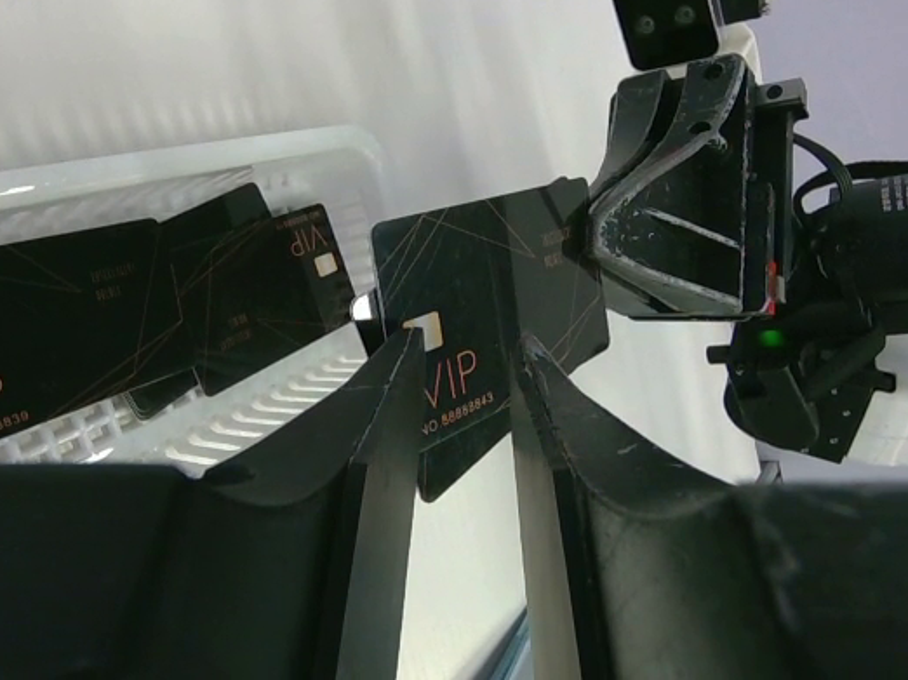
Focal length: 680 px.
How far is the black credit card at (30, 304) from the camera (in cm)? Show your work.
True span ≈ 5.2 cm
Opposite edges: (15, 243), (57, 414)
Span in the image = √((57 - 15)² + (414 - 243)²) = 176 px
Distance = focal length × true span / span in the image = 680 × 5.2 / 176 = 20.1 cm
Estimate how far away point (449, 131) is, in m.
0.393
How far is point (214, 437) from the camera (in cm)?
24.3
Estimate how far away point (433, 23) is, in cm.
39.8
